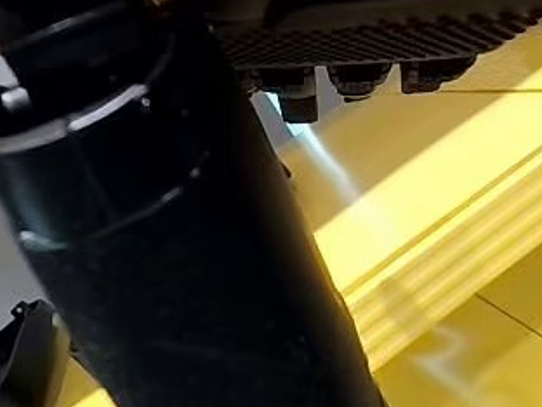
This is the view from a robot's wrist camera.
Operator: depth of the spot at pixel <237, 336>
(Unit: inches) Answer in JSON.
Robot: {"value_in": 2.5}
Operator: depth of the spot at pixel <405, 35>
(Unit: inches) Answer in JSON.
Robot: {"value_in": 2.5}
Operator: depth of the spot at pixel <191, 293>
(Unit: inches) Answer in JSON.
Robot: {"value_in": 2.4}
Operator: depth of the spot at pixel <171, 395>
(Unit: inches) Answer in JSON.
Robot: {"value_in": 2.6}
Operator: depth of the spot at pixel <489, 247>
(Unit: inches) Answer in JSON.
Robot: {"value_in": 11.8}
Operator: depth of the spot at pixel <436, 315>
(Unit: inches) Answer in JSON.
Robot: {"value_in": 12.0}
